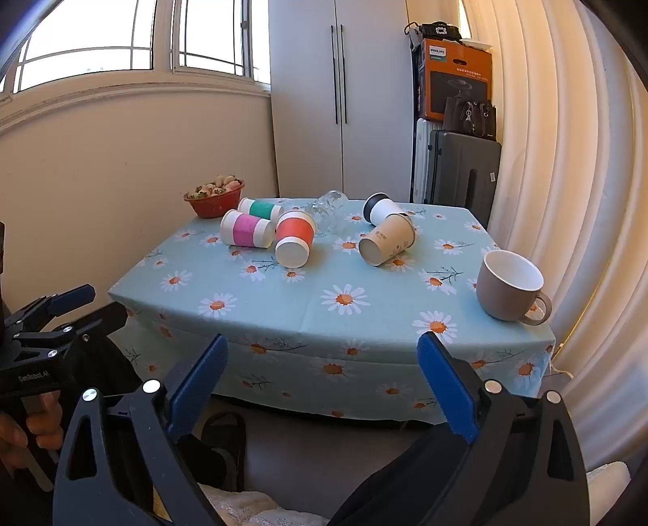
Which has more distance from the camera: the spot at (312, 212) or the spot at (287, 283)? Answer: the spot at (312, 212)
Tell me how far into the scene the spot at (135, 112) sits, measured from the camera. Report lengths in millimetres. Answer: 545 mm
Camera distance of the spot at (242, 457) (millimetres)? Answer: 455 mm
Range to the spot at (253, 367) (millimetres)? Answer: 362 mm
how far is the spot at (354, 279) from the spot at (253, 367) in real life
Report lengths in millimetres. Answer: 212 mm
